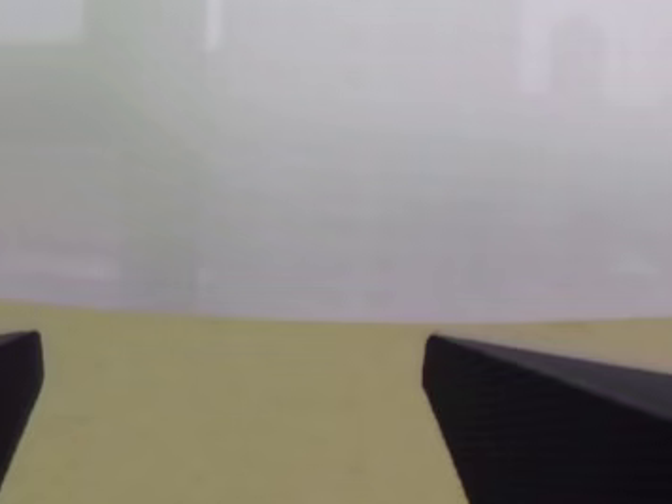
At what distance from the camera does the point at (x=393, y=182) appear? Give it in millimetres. 680 millimeters
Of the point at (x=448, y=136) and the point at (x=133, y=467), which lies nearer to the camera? the point at (x=133, y=467)
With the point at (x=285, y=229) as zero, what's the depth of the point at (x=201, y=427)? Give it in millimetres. -347 millimeters
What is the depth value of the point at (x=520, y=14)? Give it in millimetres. 647 millimeters
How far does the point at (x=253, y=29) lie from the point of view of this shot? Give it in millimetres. 614 millimeters
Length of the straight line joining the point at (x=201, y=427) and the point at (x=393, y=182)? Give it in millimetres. 407 millimeters
